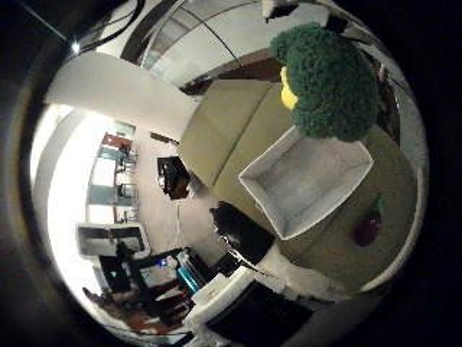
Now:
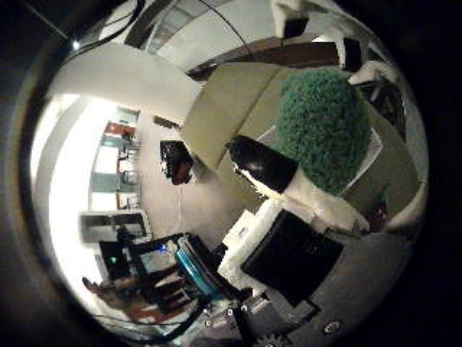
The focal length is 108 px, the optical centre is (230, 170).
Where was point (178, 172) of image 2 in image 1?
[175, 188]
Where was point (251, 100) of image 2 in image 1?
[245, 118]
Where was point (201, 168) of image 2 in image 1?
[198, 184]
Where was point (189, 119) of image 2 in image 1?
[186, 136]
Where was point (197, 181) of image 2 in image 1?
[194, 196]
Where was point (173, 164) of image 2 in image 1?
[171, 180]
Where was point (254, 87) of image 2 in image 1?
[248, 104]
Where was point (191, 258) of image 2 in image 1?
[191, 273]
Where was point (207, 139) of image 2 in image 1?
[203, 157]
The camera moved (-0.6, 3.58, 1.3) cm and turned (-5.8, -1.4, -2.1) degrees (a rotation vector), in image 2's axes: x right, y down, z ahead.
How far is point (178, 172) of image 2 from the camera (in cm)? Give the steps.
Same point in image 1: (175, 188)
Lens distortion: small
Without the rotation = (175, 188) rotated by (5.8, 1.4, 2.1) degrees = (178, 175)
Disparity in y = 175 - 172 = 3 px, too small to triangulate
Depth ≈ 109.0 cm
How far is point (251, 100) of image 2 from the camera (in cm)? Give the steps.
Same point in image 1: (245, 118)
Lens distortion: too large to triangulate
Depth ≈ 50.9 cm
